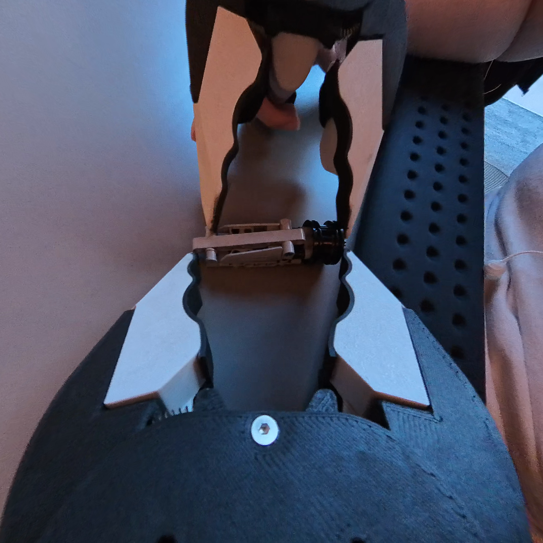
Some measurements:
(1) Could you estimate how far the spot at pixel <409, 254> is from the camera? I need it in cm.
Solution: around 16.2 cm
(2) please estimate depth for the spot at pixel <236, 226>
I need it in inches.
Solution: around 5.9 in
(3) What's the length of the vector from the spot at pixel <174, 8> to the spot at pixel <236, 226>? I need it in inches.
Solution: around 10.1 in
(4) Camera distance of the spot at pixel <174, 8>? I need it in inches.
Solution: around 8.9 in
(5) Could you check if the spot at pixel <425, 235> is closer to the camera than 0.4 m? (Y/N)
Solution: Y
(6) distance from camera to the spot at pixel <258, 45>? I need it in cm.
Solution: around 11.3 cm
